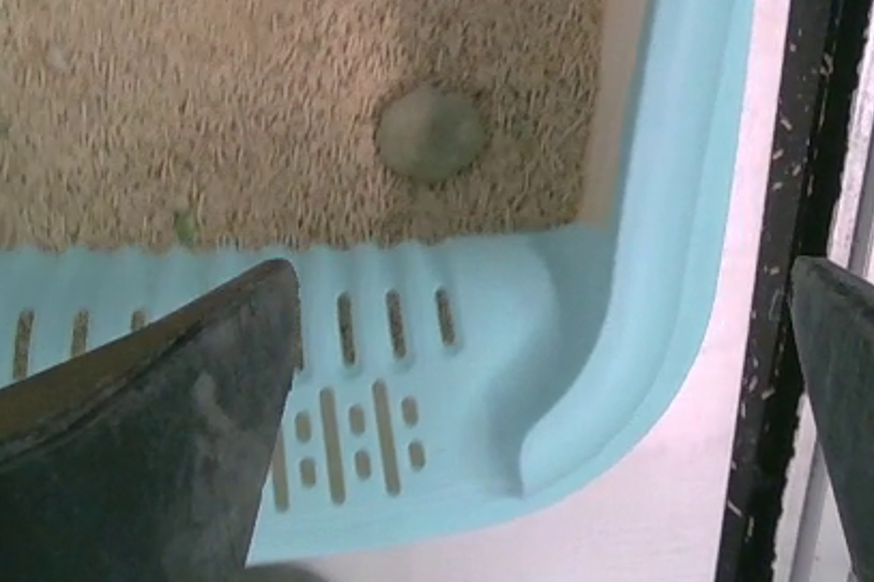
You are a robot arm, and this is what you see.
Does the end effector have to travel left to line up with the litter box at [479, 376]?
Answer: yes
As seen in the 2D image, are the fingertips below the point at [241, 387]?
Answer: No.
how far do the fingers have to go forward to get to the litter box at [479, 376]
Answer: 0.020 m from the fingertips.
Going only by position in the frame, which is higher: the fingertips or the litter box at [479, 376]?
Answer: The fingertips are higher in the frame.
